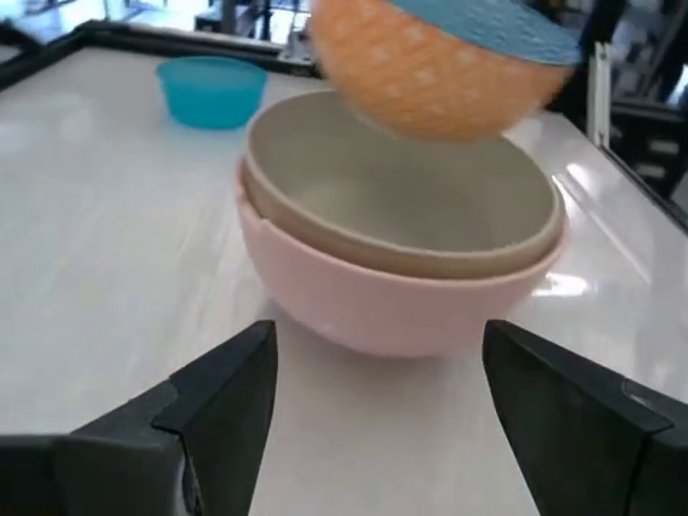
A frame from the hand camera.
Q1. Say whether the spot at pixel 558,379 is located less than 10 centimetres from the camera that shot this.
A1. Yes

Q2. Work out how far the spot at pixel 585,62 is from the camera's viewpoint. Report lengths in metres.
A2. 0.67 metres from the camera.

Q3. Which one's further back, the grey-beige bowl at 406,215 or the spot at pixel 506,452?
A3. The grey-beige bowl at 406,215 is further away.

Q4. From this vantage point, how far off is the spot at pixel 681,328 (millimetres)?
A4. That's 346 millimetres.

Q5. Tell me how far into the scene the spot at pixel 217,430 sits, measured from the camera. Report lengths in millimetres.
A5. 68 millimetres or so.

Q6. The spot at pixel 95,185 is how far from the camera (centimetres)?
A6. Close to 39 centimetres.

